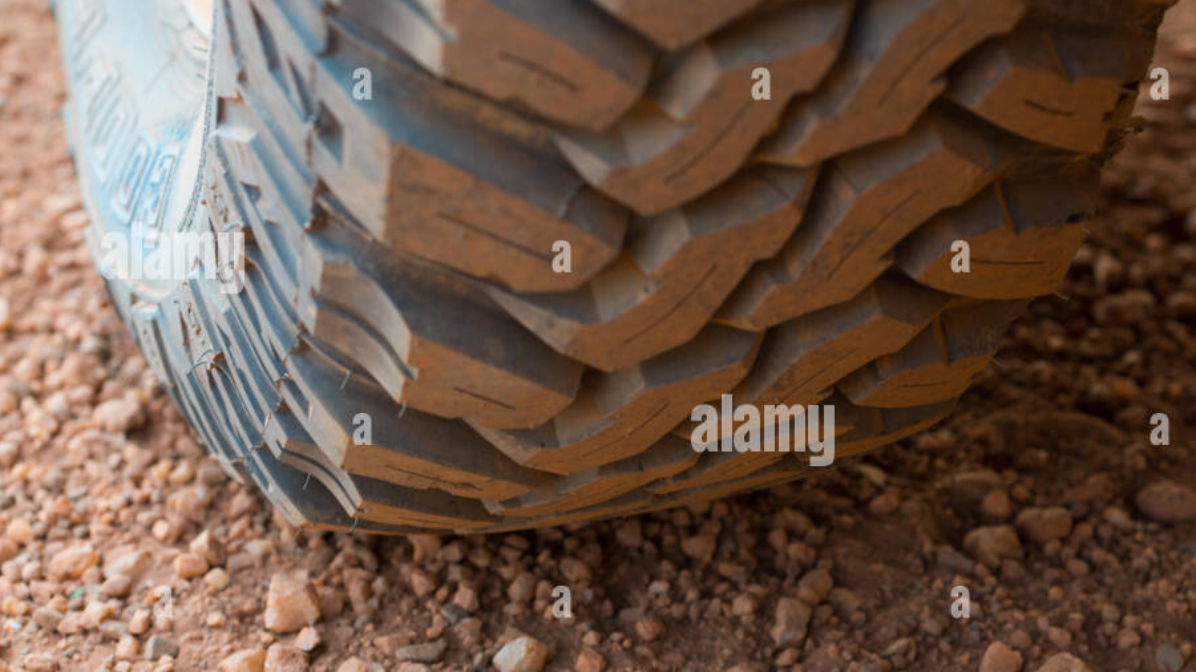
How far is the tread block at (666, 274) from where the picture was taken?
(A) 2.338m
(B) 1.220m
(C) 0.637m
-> (C) 0.637m
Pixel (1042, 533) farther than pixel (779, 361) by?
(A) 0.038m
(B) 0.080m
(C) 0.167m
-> (C) 0.167m
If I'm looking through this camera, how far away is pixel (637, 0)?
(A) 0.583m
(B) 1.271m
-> (A) 0.583m
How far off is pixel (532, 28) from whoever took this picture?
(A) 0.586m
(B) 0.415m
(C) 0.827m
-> (A) 0.586m
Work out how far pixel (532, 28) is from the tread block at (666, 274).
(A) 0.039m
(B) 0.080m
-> (B) 0.080m
